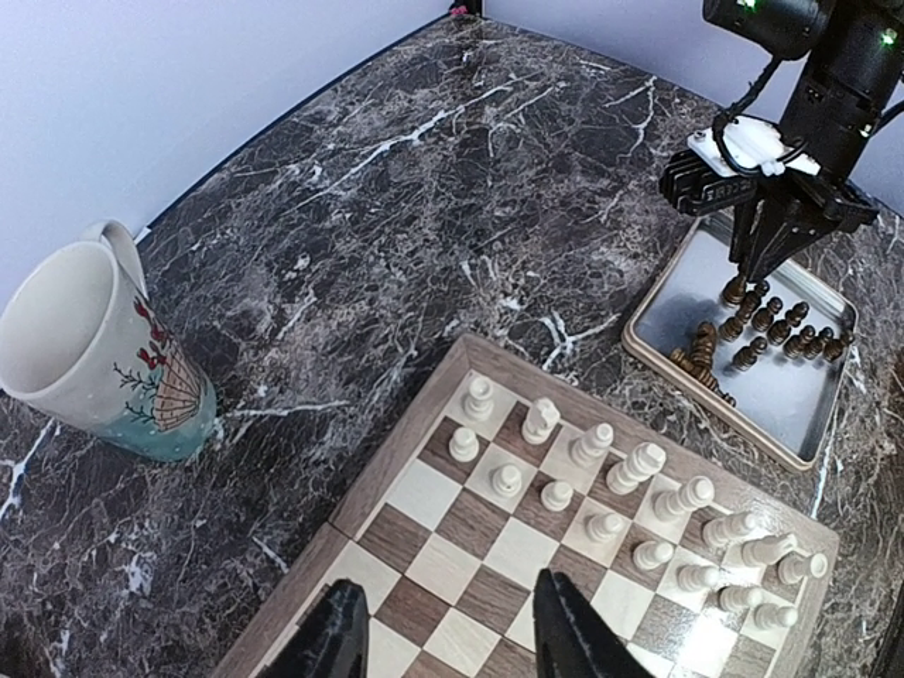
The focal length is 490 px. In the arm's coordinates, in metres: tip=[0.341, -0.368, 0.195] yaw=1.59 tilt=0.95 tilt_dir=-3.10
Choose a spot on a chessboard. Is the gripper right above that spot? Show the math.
Chessboard: pixel (447, 554)
Spot straight below the gripper: (460, 598)
Gap right in the image ≈ -0.007 m
Gap up in the image ≈ 0.024 m
Image right, in the arm's axes = (cos(yaw), sin(yaw)) = (cos(1.59), sin(1.59)) = (-0.019, 1.000)
Image up, in the arm's axes = (-sin(yaw), cos(yaw)) = (-1.000, -0.019)
Move = gap right · image right + gap up · image up = -0.007 · (-0.019, 1.000) + 0.024 · (-1.000, -0.019) = (-0.024, -0.007) m
Goal = tip + move = (0.341, -0.368) + (-0.024, -0.007) = (0.317, -0.375) m
Distance to move = √((-0.024)² + (-0.007)²) = 0.025 m
Lined up (within 0.02 m)? 0.025 ≥ 0.02, so no
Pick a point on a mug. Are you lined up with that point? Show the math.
Mug: pixel (89, 356)
Spot straight below the gripper: (460, 598)
Gap right in the image ≈ -0.161 m
Gap up in the image ≈ 0.085 m
Image right, in the arm's axes = (cos(yaw), sin(yaw)) = (cos(1.59), sin(1.59)) = (-0.019, 1.000)
Image up, in the arm's axes = (-sin(yaw), cos(yaw)) = (-1.000, -0.019)
Move = gap right · image right + gap up · image up = -0.161 · (-0.019, 1.000) + 0.085 · (-1.000, -0.019) = (-0.082, -0.163) m
Goal = tip + move = (0.341, -0.368) + (-0.082, -0.163) = (0.259, -0.531) m
Distance to move = √((-0.082)² + (-0.163)²) = 0.182 m
Lined up (within 0.02 m)? 0.182 ≥ 0.02, so no
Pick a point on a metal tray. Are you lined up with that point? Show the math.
Metal tray: pixel (786, 396)
Spot straight below the gripper: (460, 598)
Gap right in the image ≈ 0.241 m
Gap up in the image ≈ 0.111 m
Image right, in the arm's axes = (cos(yaw), sin(yaw)) = (cos(1.59), sin(1.59)) = (-0.019, 1.000)
Image up, in the arm's axes = (-sin(yaw), cos(yaw)) = (-1.000, -0.019)
Move = gap right · image right + gap up · image up = 0.241 · (-0.019, 1.000) + 0.111 · (-1.000, -0.019) = (-0.116, 0.239) m
Goal = tip + move = (0.341, -0.368) + (-0.116, 0.239) = (0.225, -0.129) m
Distance to move = √((-0.116)² + 0.239²) = 0.266 m
Lined up (within 0.02 m)? 0.266 ≥ 0.02, so no
